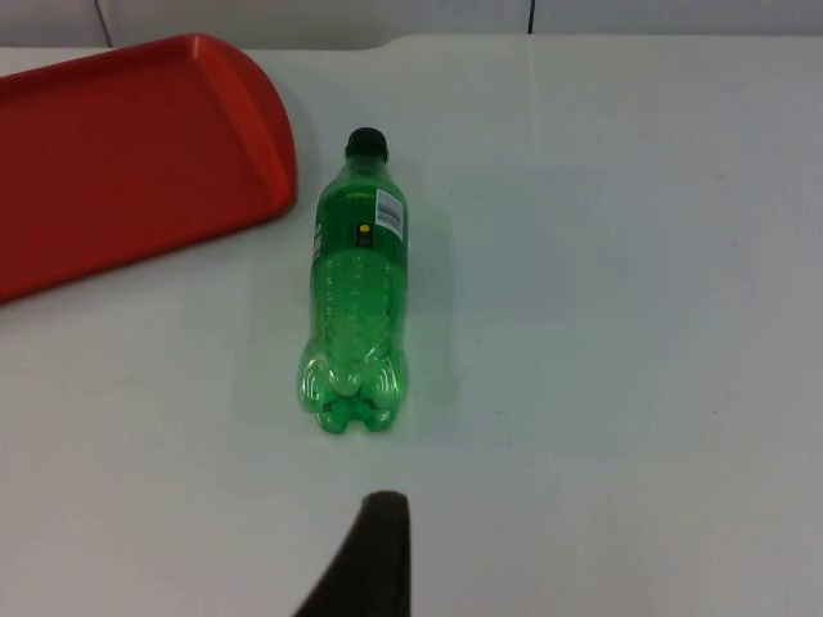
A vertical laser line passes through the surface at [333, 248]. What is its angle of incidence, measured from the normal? 27°
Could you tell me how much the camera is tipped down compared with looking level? 49°
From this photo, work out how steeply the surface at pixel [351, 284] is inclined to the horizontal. 8°
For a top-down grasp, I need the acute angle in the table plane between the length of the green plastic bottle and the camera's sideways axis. 90°
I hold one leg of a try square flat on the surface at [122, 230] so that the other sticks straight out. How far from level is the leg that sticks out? 89°
